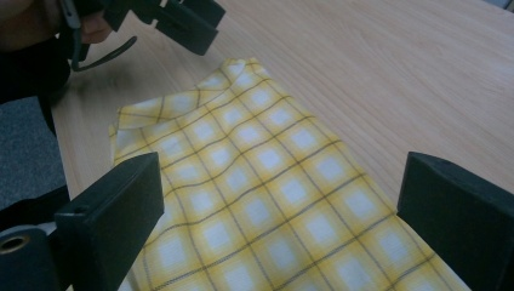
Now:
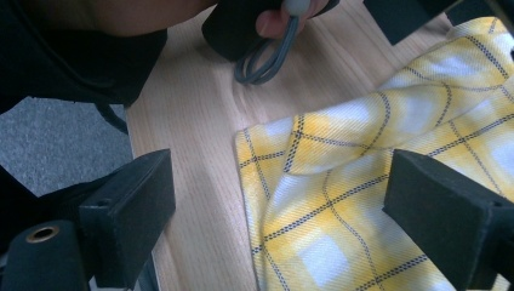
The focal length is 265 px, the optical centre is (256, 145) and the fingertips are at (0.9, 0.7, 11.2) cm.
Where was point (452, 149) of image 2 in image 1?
[205, 116]
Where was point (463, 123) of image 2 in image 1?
[210, 104]
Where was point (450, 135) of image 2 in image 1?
[204, 110]
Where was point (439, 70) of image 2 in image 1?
[205, 84]
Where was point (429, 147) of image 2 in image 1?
[195, 116]
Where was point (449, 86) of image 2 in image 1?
[200, 90]
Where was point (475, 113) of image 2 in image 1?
[217, 100]
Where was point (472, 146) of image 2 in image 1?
[213, 113]
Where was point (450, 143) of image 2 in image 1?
[204, 114]
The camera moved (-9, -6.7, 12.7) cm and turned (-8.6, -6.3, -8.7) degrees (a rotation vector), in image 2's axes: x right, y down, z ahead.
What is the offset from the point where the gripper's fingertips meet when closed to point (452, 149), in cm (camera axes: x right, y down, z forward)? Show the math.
In image 1: (205, 116)
Lens distortion: small
Corrected for the turn = (205, 116) rotated by (8.6, 6.3, 8.7) degrees = (242, 70)
Disparity in x = 242 - 452 = -210 px
Pixels from centre = 242 - 256 = -14 px
Depth = (focal length · move right - pixels from centre · move ahead) / disparity = (265 · (-9) - (-14) · 12.7) / (-210) = (-2385 - (-177.8)) / (-210) = -2207.2 / (-210) = 10.5 cm
Right of the camera = (x - centre x) · depth / focal length = (452 - 256) · 10.5 / 265 = 7.8 cm
Down from the camera = (y - centre y) · depth / focal length = (149 - 145) · 10.5 / 265 = 0.2 cm
From the fingertips = (right, down, depth) - fingertips = (7.8, 0.2, 10.5) - (0.9, 0.7, 11.2) = (6.9, -0.5, -0.7) cm
If I closed now, would that point be between the fingertips? no
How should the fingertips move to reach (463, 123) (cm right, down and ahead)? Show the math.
In image 1: (210, 104)
Lens distortion: small
Corrected for the turn = (210, 104) rotated by (8.6, 6.3, 8.7) degrees = (248, 58)
Disparity in x = 248 - 463 = -215 px
Pixels from centre = 248 - 256 = -8 px
Depth = (focal length · move right - pixels from centre · move ahead) / disparity = (265 · (-9) - (-8) · 12.7) / (-215) = (-2385 - (-101.6)) / (-215) = -2283.4 / (-215) = 10.6 cm
Right of the camera = (x - centre x) · depth / focal length = (463 - 256) · 10.6 / 265 = 8.3 cm
Down from the camera = (y - centre y) · depth / focal length = (123 - 145) · 10.6 / 265 = -0.9 cm
From the fingertips = (right, down, depth) - fingertips = (8.3, -0.9, 10.6) - (0.9, 0.7, 11.2) = (7.4, -1.6, -0.6) cm
If I closed now, would that point be between the fingertips? no
